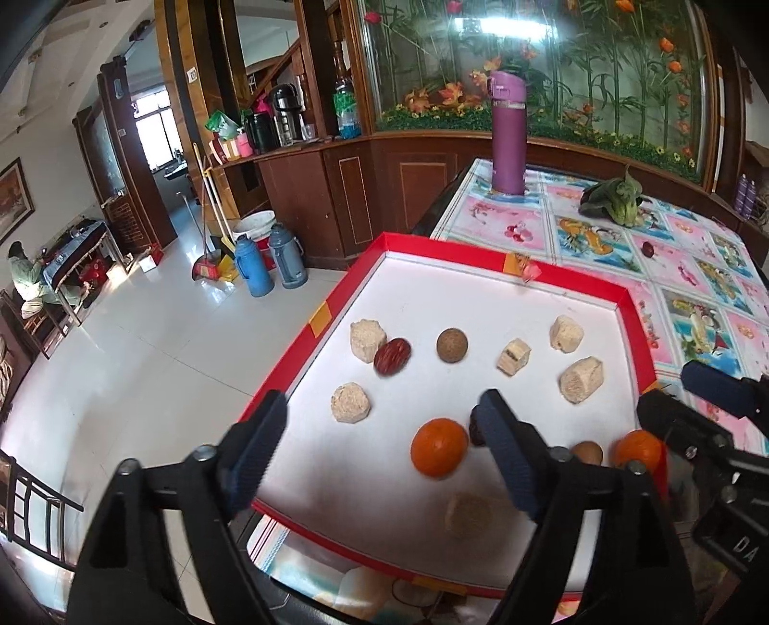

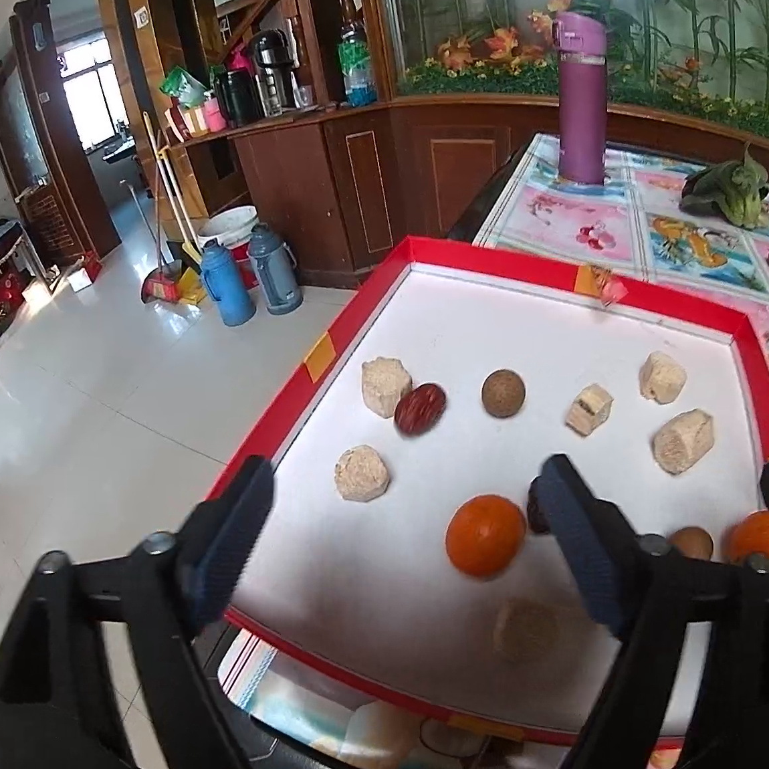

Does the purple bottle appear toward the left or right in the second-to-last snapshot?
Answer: right
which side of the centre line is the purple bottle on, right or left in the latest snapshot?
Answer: right
